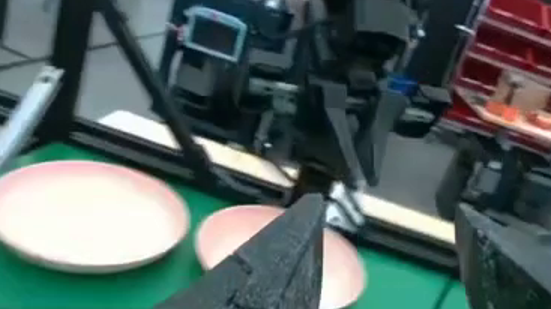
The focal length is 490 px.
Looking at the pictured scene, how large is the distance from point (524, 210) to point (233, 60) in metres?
1.829

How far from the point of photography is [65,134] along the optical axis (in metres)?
0.682

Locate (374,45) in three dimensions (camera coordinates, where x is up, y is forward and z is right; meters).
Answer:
(0.089, 0.389, 0.082)

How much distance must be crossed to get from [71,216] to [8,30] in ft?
11.099

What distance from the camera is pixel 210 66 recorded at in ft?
8.640

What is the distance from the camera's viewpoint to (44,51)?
329.2 cm

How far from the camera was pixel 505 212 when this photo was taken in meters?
2.627

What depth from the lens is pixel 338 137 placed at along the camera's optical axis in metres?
0.366

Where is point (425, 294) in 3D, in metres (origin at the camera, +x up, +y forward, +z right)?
(-0.172, 0.586, 0.185)

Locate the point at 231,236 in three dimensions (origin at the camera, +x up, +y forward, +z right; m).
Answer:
(-0.093, 0.573, -0.047)

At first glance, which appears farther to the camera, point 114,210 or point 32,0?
point 32,0

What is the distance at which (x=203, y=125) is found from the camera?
9.168 feet

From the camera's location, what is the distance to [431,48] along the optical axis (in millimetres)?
3677

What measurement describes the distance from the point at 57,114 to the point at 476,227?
66.2cm

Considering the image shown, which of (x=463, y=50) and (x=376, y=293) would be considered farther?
(x=463, y=50)

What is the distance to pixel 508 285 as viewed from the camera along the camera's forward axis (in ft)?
0.246

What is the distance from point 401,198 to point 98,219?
2432mm

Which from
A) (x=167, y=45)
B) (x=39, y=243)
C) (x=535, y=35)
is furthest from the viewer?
(x=535, y=35)

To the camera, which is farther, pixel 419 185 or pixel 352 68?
pixel 419 185

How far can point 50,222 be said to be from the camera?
52.3 centimetres

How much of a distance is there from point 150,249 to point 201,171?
0.538 feet

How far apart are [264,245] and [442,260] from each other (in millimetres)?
628

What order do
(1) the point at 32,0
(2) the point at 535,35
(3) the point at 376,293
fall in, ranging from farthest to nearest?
(1) the point at 32,0
(2) the point at 535,35
(3) the point at 376,293
